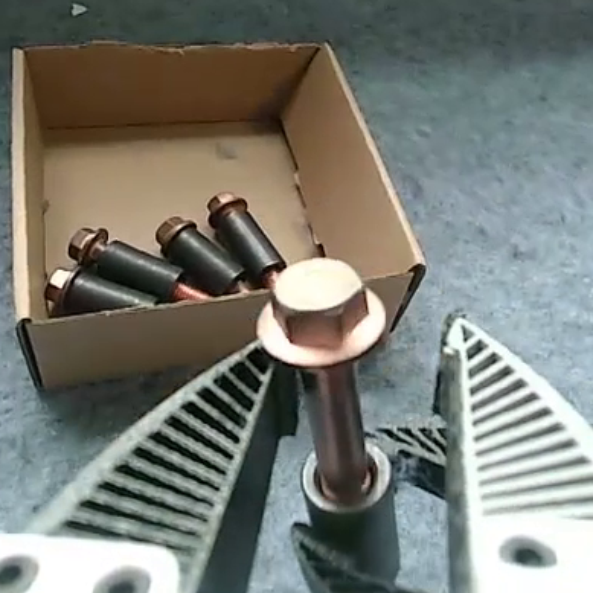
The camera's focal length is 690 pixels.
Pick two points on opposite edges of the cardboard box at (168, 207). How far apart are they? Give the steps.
Real span ≈ 15.1 cm
Edges: (13, 219), (393, 192)
Apparent span = √((393 - 13)² + (219 - 192)²) = 381 px
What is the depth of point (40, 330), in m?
0.238
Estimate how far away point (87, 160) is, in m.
0.344
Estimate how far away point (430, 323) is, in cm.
32.2
